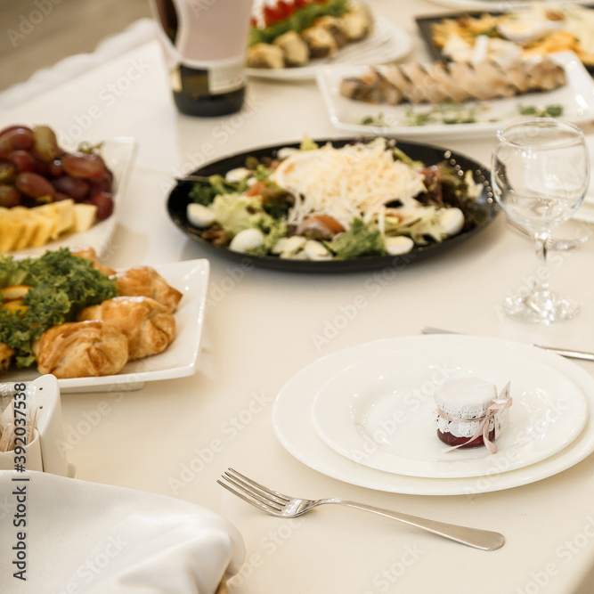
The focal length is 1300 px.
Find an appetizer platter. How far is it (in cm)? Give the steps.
Position in the image: (336, 204)
Edges: (167, 209), (491, 199)
Span in pixels = sqrt((491 - 167)**2 + (209 - 199)**2) = 324 px
True span ~ 33.0 cm
Distance from the camera = focal length * true span / span in pixels = 1300 * 33.0 / 324 = 132.4 cm
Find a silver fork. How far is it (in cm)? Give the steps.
Position in the image: (305, 506)
Edges: (219, 482), (502, 541)
Span in pixels = sqrt((502 - 219)**2 + (541 - 482)**2) = 289 px
True span ~ 21.0 cm
Distance from the camera = focal length * true span / span in pixels = 1300 * 21.0 / 289 = 94.5 cm
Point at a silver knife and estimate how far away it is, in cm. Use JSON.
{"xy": [589, 356], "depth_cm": 110.1}
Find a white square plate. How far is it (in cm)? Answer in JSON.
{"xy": [483, 110], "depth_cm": 171.1}
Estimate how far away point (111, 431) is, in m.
1.04
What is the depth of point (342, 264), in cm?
123.5
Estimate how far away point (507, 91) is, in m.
1.74
